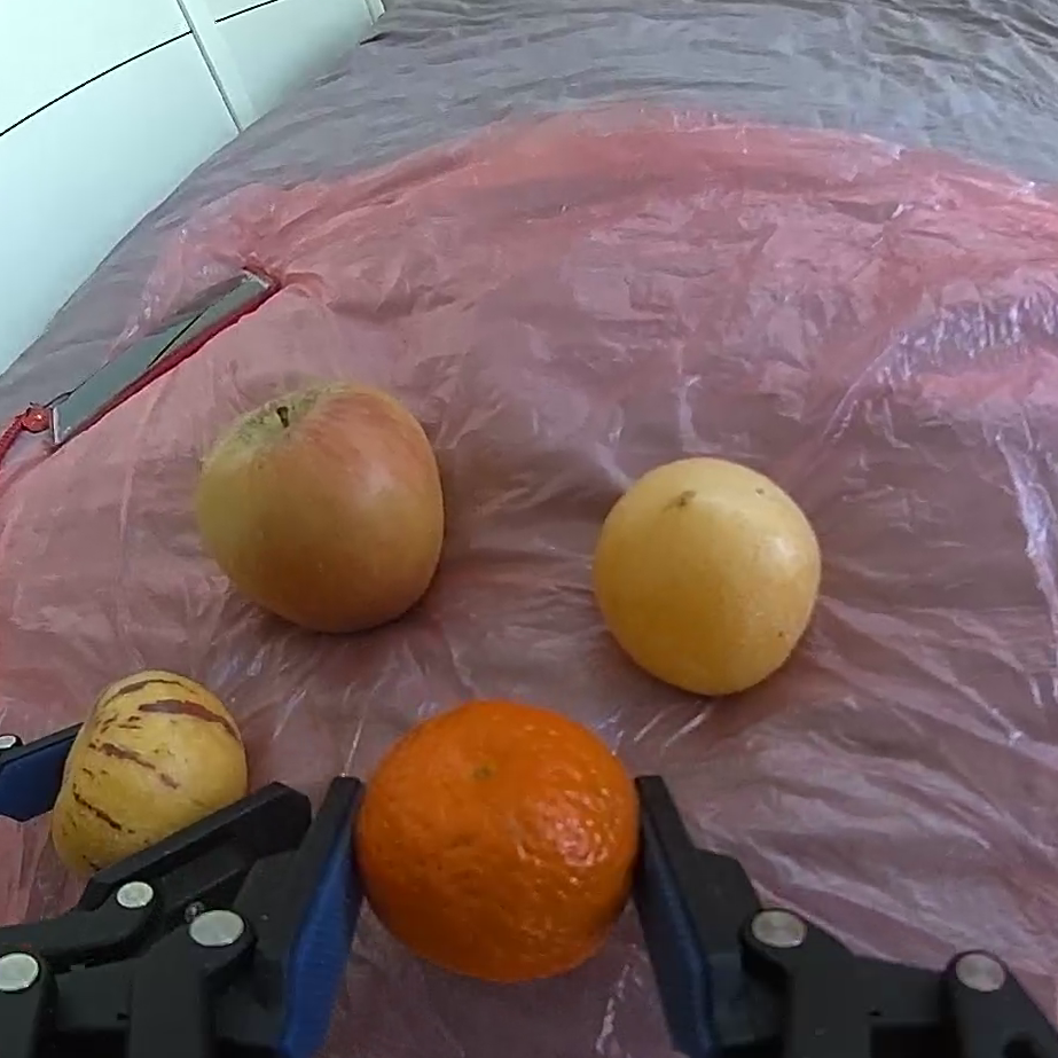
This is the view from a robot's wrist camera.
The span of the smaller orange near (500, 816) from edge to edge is 4.2 cm.
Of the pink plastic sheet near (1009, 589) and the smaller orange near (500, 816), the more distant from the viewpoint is the pink plastic sheet.
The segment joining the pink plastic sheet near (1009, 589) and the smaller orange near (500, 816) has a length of 12.7 cm.
